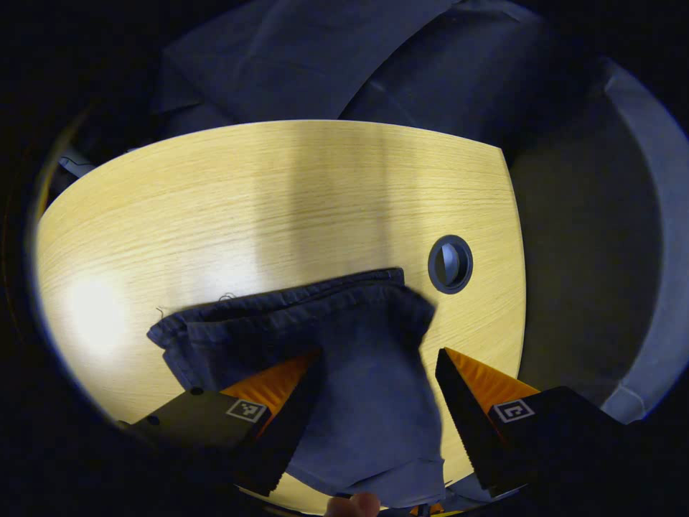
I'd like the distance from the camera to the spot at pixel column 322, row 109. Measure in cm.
roughly 39.2 cm

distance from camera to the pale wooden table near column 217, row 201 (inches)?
roughly 5.6 in

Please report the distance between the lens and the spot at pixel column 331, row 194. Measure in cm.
roughly 16.5 cm

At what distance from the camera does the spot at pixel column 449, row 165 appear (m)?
roughly 0.200 m

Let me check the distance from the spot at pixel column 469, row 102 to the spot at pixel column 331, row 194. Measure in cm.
roughly 28.8 cm

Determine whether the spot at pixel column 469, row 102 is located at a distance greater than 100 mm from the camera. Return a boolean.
true

